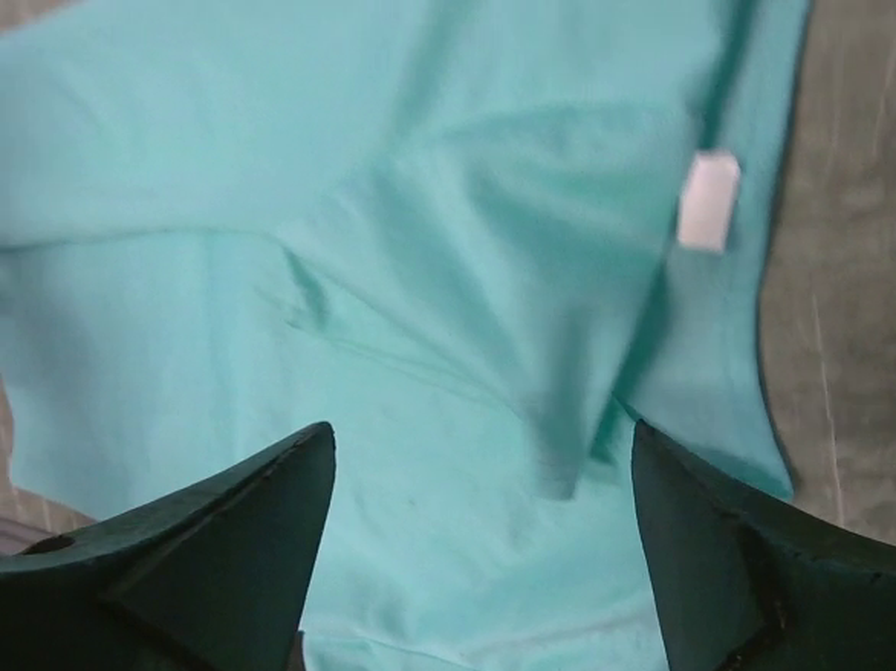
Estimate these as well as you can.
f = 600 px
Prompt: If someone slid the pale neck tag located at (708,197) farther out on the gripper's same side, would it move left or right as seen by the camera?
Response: Right

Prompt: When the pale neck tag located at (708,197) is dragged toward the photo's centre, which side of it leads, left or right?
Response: Left

